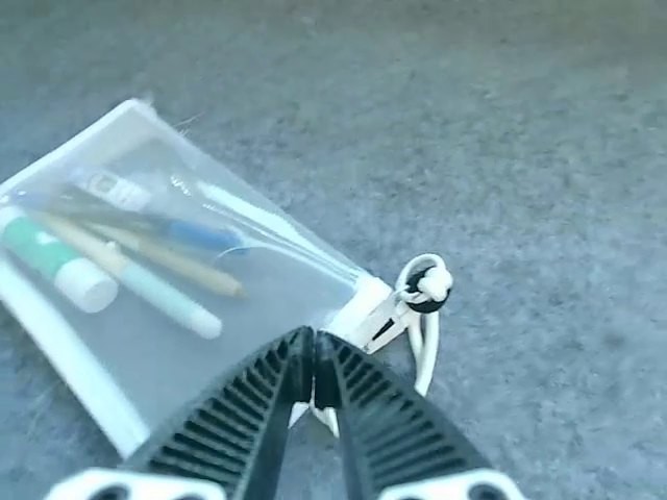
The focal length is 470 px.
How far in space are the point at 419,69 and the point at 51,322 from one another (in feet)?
0.885

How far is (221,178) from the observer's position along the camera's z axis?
0.930ft

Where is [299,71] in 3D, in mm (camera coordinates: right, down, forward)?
(-33, -125, 327)

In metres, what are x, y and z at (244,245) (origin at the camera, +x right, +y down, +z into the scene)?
(-0.057, -0.003, 0.261)

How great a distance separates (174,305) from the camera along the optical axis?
24.3cm

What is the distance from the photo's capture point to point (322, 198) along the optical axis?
0.912 feet

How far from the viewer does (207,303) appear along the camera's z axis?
0.243 metres

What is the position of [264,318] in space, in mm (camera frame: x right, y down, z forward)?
(-42, 34, 239)

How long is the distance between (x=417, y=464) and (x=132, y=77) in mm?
328

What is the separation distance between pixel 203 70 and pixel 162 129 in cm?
6.1

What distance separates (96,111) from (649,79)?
14.40 inches

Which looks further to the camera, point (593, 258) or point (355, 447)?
point (593, 258)

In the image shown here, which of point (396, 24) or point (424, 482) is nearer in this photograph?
point (424, 482)

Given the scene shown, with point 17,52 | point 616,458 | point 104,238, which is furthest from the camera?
point 17,52

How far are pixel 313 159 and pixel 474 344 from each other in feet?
0.474

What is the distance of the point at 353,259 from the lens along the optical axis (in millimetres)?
256

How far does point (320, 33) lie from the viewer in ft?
1.135

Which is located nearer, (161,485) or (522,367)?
(161,485)

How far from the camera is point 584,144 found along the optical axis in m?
0.289

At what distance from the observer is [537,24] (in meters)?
0.346

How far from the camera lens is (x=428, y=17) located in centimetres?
35.2

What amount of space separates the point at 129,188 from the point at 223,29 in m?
0.149

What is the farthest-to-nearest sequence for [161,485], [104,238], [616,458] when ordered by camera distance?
[104,238] > [616,458] > [161,485]
